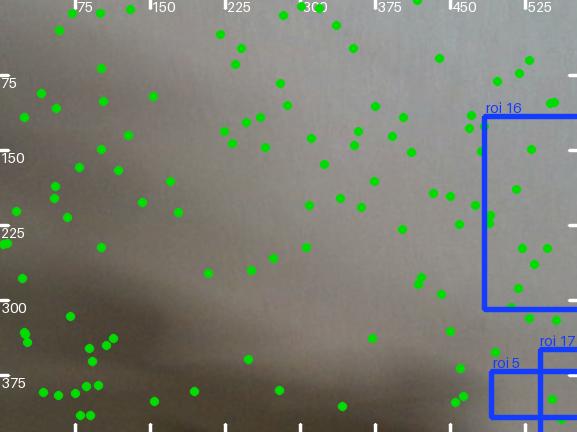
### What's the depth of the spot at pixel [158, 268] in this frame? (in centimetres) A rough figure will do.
21

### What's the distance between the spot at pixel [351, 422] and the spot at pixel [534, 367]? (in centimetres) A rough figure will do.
6

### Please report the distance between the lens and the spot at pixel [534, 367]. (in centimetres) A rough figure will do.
24

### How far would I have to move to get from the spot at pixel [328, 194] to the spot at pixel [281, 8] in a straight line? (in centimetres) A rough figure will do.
6

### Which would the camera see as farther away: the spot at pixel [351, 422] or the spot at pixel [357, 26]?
spot at pixel [351, 422]

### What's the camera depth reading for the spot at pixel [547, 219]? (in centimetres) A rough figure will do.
22

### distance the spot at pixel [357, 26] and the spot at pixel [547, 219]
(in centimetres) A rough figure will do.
8

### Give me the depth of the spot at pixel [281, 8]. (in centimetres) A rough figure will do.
19

